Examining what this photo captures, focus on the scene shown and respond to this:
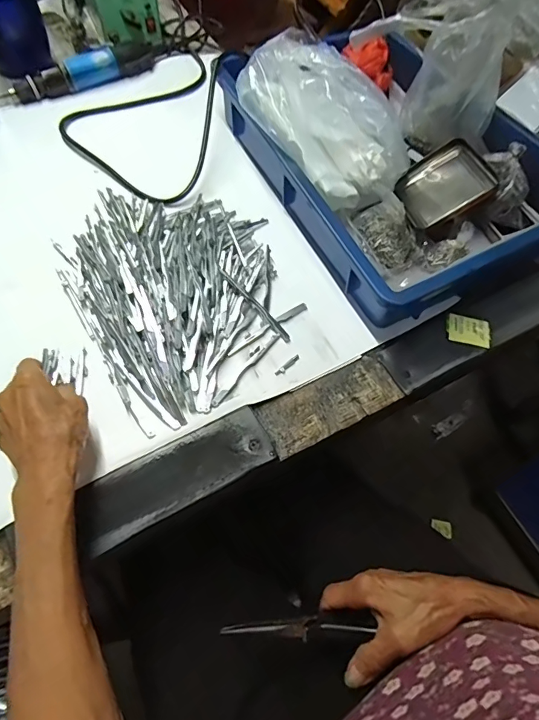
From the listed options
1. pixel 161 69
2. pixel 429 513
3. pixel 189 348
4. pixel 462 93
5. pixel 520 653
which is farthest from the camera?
pixel 429 513

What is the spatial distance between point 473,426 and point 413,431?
0.17 metres

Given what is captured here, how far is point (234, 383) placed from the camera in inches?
16.91

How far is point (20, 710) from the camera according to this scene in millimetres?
231

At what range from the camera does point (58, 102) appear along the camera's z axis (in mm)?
645

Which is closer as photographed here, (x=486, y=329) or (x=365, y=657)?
(x=365, y=657)

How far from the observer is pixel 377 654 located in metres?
0.34

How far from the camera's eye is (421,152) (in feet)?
1.96

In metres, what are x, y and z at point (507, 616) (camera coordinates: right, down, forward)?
(0.177, 0.190, 0.332)

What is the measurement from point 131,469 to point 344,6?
5.178 ft

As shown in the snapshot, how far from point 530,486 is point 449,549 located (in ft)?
0.83

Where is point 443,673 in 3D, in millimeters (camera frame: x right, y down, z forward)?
(114, 204, 292)

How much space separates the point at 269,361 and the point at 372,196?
0.23 m

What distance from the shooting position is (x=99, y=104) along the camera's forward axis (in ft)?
2.17

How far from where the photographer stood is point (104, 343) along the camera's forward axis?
1.448 ft

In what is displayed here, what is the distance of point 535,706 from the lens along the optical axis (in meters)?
0.23

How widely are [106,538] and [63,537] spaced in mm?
58

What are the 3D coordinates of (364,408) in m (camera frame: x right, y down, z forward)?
(0.091, 0.046, 0.430)

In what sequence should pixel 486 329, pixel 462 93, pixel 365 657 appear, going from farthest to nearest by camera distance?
pixel 462 93 → pixel 486 329 → pixel 365 657

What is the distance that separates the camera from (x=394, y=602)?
346 millimetres

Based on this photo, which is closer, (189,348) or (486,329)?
(189,348)

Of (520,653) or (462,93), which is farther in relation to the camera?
(462,93)
